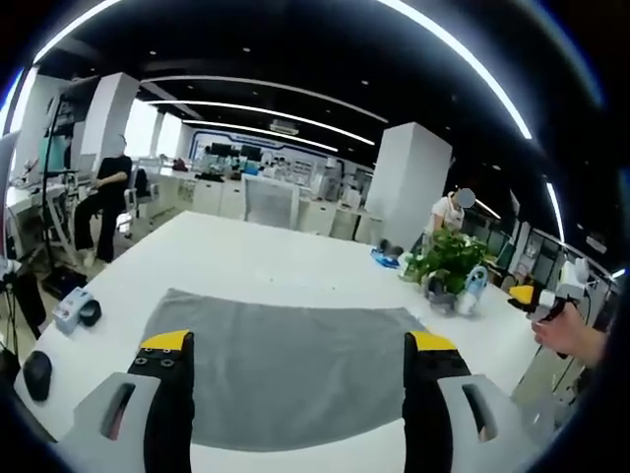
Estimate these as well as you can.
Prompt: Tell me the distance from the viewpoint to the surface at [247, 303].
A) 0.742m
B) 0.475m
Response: B)

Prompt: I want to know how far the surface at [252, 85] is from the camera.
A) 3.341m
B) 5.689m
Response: A)

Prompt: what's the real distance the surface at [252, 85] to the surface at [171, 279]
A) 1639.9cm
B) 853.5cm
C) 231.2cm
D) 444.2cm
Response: D)

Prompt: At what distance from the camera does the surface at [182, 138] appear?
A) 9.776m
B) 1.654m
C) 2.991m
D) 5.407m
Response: D)

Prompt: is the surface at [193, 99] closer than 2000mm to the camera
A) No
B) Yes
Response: A)

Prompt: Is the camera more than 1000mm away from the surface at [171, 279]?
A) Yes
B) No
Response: B)

